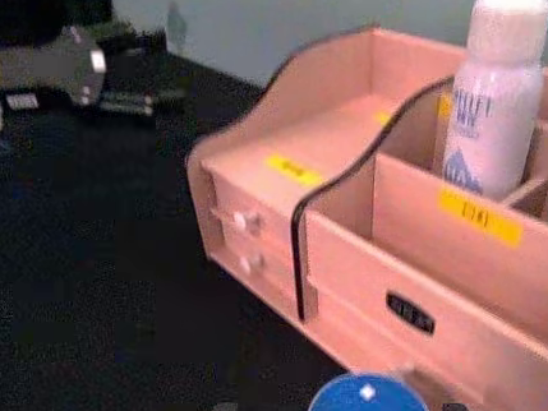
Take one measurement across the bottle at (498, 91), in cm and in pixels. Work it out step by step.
True size ≈ 4.2 cm
Endpoints: (453, 83), (539, 99)
Size in the image = √((539 − 453)² + (99 − 83)²) = 87 px
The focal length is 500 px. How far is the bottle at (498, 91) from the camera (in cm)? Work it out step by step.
Depth = focal length × true size / size in the image = 500 × 4.2 / 87 = 24.1 cm
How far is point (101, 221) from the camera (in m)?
0.447
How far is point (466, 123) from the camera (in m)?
0.258
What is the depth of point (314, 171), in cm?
33.2
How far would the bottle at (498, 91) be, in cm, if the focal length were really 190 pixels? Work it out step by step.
Depth = focal length × true size / size in the image = 190 × 4.2 / 87 = 9.2 cm
